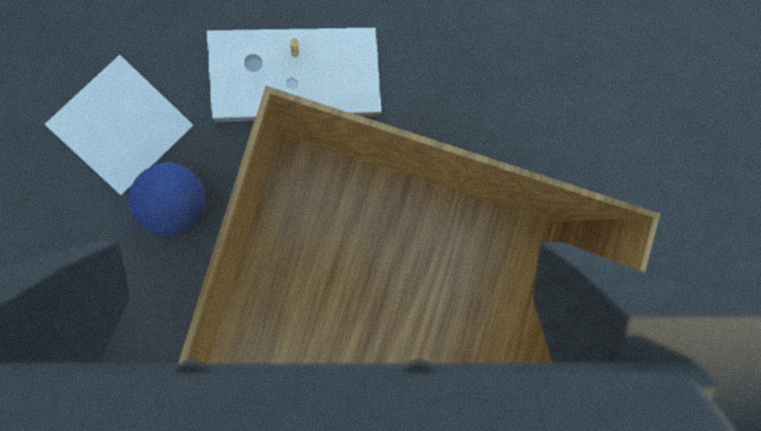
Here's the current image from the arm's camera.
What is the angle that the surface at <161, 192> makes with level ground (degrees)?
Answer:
8 deg.
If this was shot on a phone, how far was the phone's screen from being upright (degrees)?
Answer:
82 deg.
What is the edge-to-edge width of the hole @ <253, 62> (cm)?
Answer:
1.0 cm.
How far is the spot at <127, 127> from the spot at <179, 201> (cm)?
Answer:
6.3 cm.
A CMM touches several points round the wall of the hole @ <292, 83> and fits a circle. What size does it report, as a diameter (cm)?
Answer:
0.7 cm.
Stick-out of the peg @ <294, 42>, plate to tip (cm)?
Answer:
1.8 cm.
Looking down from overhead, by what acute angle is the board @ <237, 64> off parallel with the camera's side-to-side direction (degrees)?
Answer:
4 deg.
